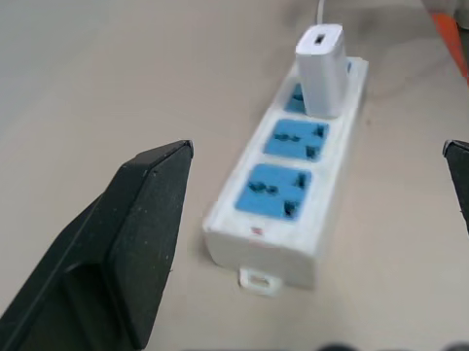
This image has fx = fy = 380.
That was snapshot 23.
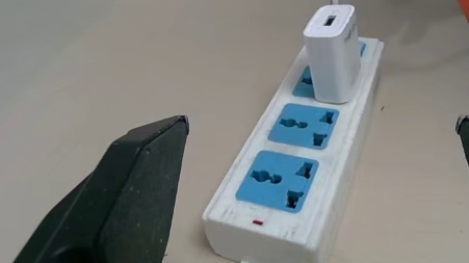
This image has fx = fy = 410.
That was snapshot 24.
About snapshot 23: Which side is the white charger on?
right
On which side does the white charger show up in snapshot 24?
right
